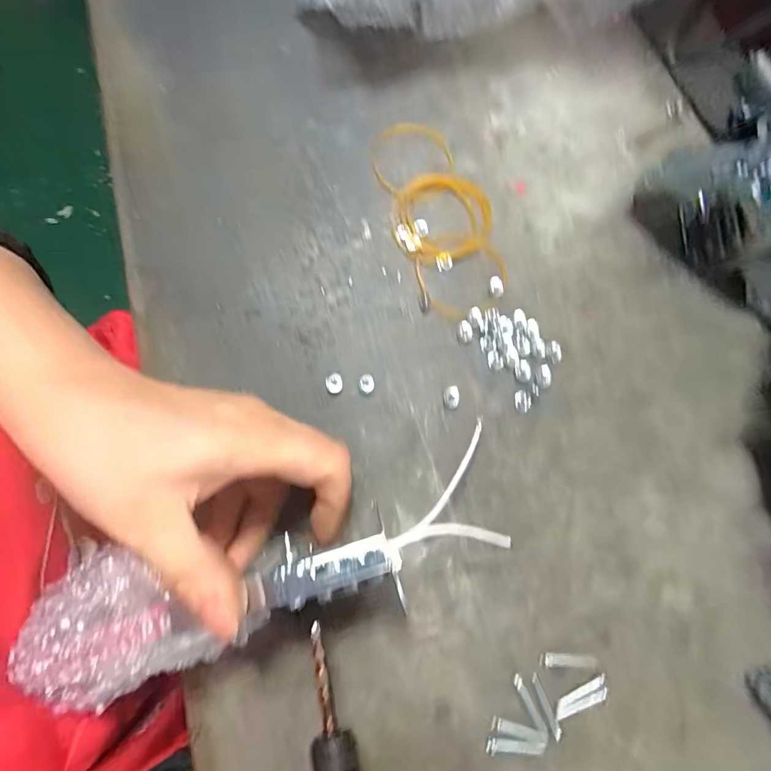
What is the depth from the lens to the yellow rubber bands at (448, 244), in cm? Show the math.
Opposite edges: (398, 124), (462, 318)
Actual span across the line of sight ≈ 12.7 cm
Span in the image = √((462 − 398)² + (318 − 124)²) = 204 px
Focal length ≈ 420 px
Distance = focal length × actual span ÷ span in the image = 420 × 12.7 ÷ 204 = 26.1 cm
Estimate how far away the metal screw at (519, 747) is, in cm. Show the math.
Opposite edges: (485, 747), (546, 747)
Actual span across the line of sight ≈ 2.9 cm
Span in the image = 546 − 485 = 61 px
Distance = focal length × actual span ÷ span in the image = 420 × 2.9 ÷ 61 = 20.0 cm
